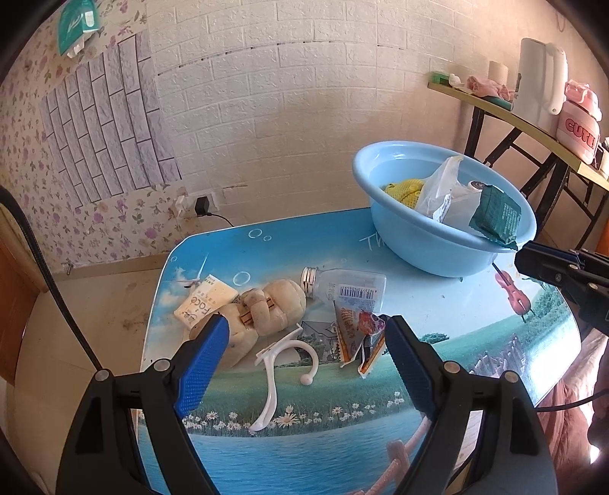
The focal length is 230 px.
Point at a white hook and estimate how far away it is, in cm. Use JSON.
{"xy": [267, 355], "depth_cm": 18.4}
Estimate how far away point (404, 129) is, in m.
0.686
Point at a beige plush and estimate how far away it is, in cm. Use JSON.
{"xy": [288, 301], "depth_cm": 19.6}
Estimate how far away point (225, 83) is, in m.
0.528
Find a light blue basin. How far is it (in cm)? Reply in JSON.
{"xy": [440, 249], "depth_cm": 20.2}
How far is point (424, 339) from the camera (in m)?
0.198
